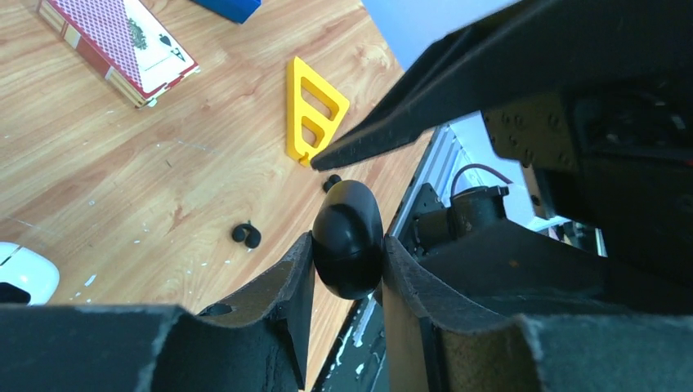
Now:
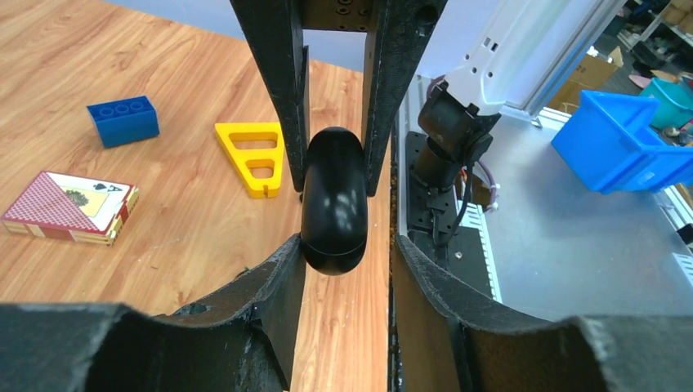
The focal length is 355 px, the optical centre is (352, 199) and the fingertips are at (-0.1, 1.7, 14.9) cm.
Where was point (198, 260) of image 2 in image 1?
[213, 184]
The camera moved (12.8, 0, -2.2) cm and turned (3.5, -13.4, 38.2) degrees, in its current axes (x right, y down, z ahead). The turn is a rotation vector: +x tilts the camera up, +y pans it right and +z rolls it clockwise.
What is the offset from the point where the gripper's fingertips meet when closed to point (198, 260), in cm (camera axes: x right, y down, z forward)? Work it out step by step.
Match in image 1: (213, 184)
Lens distortion: small
Corrected for the turn = (213, 184) rotated by (-3.5, 13.4, -38.2) degrees = (322, 263)
Shift in x = 322 - 198 = 124 px
Pixels from centre = 322 - 352 = -30 px
Depth = (focal length × move right - pixels from centre × move ahead) / shift = (355 × 12.8 - (-30) × (-2.2)) / 124 = (4544 - 66) / 124 = 4478 / 124 = 36.1 cm
Right of the camera = (x - centre x) × depth / focal length = (198 - 352) × 36.1 / 355 = -15.7 cm
Down from the camera = (y - centre y) × depth / focal length = (260 - 199) × 36.1 / 355 = 6.2 cm
From the fingertips = (right, down, depth) - fingertips = (-15.7, 6.2, 36.1) - (-0.1, 1.7, 14.9) = (-15.6, 4.5, 21.2) cm
Between the fingers? no
